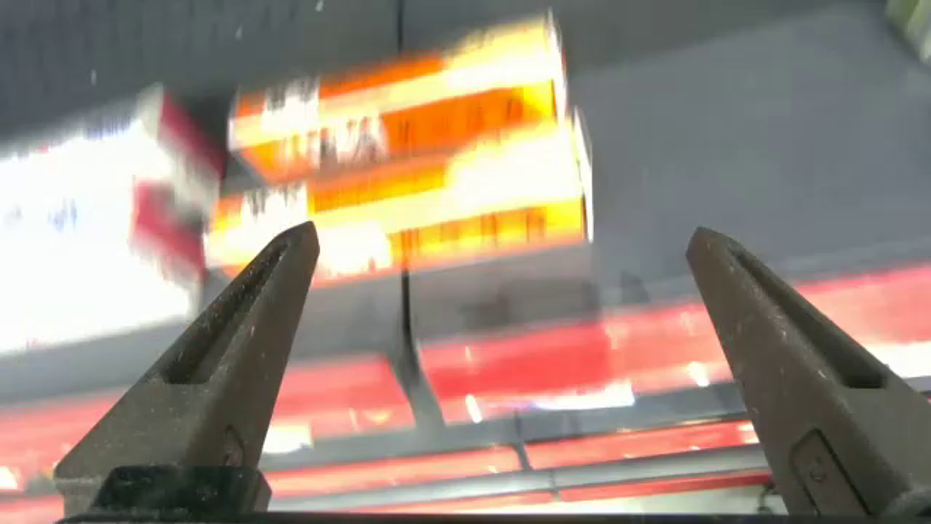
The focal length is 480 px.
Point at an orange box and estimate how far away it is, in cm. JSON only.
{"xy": [489, 201], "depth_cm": 21.5}
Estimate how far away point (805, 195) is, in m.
0.22
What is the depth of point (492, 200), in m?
0.21
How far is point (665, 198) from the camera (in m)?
0.23
